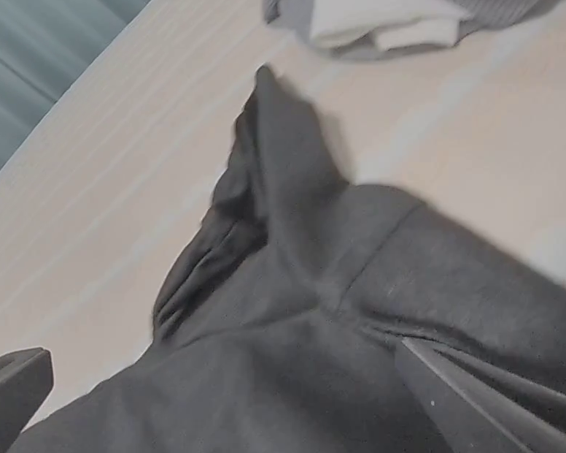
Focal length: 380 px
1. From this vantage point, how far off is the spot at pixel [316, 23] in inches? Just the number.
7.4
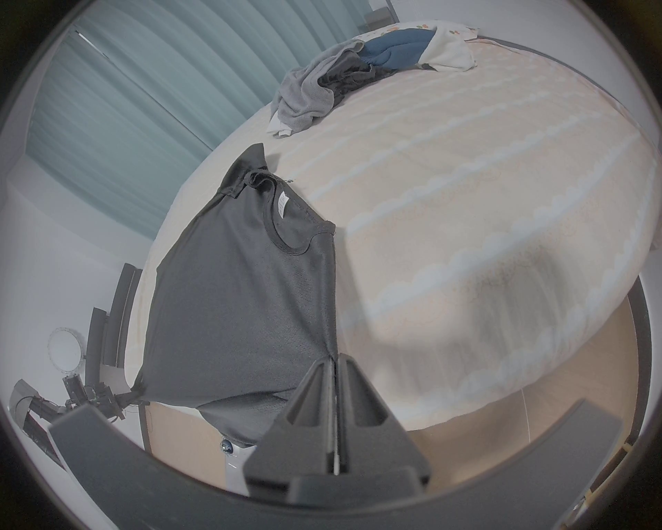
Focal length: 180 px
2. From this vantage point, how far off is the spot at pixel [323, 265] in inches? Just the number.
5.7
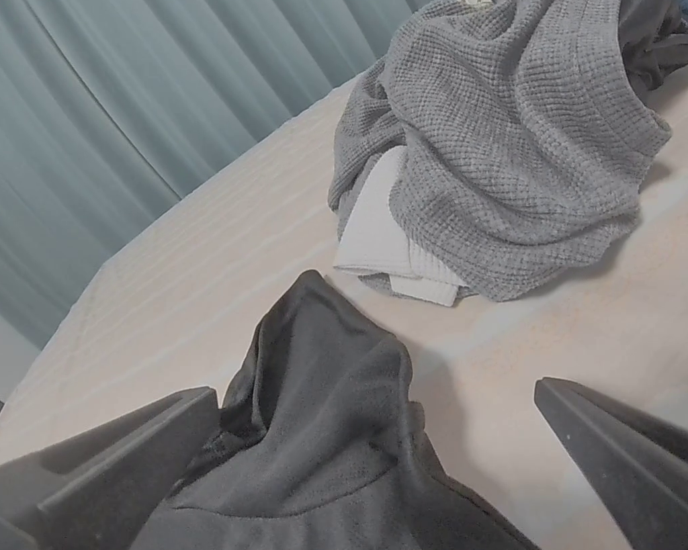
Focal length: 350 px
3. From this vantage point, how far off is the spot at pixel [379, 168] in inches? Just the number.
8.2
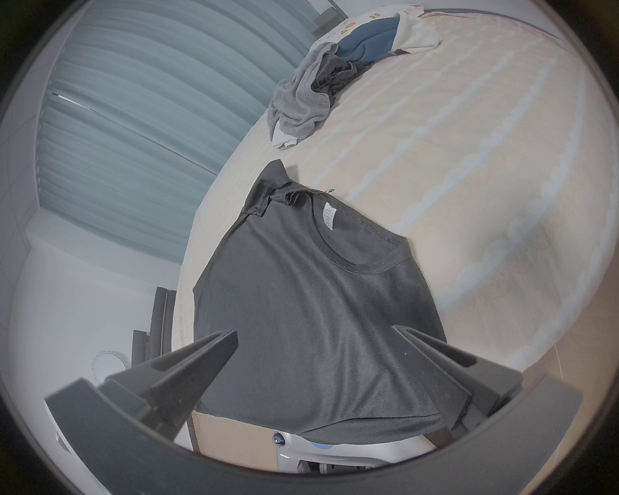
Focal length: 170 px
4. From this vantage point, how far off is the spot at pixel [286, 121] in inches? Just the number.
12.6
